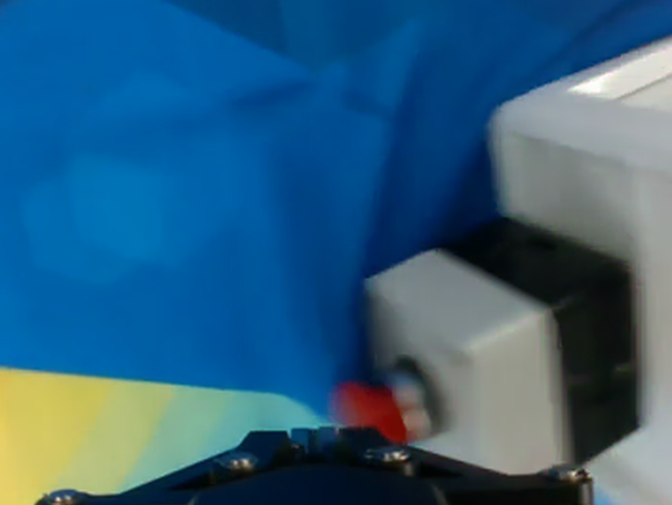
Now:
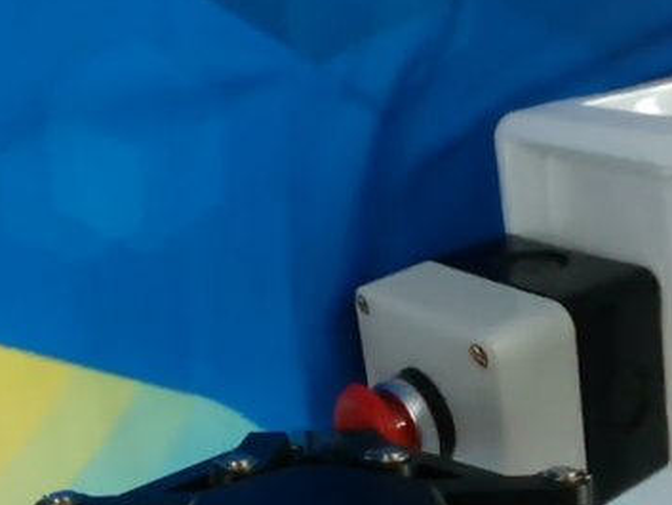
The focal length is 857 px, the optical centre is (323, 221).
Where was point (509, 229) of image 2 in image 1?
[506, 211]
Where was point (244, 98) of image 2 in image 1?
[253, 107]
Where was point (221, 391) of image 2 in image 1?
[250, 383]
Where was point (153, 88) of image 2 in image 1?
[166, 108]
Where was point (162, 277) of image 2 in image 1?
[188, 286]
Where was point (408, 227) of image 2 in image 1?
[410, 210]
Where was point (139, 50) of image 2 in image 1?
[150, 72]
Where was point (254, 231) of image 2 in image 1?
[270, 232]
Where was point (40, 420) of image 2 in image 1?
[86, 434]
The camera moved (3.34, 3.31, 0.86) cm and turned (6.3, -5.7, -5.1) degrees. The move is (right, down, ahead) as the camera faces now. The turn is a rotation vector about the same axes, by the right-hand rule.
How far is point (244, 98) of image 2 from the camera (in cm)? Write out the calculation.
In image 1: (253, 107)
Lens distortion: small
Without the rotation = (253, 107) rotated by (-6.3, 5.7, 5.1) degrees = (345, 200)
Parallax in y = 200 - 98 = 102 px
Pixels from centre = 200 - 221 = -21 px
Depth = (focal length × move down - pixels from centre × move ahead) / parallax = (857 × 3.31 - (-21) × 0.86) / 102 = (2836.67 - (-18.06)) / 102 = 2854.73 / 102 = 28.0 cm
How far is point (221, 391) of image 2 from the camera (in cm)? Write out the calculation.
In image 1: (250, 383)
Lens distortion: small
Without the rotation = (250, 383) rotated by (-6.3, 5.7, 5.1) degrees = (316, 479)
Parallax in x = 316 - 221 = 95 px
Pixels from centre = 316 - 323 = -7 px
Depth = (focal length × move right - pixels from centre × move ahead) / parallax = (857 × 3.34 - (-7) × 0.86) / 95 = (2862.38 - (-6.02)) / 95 = 2868.4 / 95 = 30.2 cm
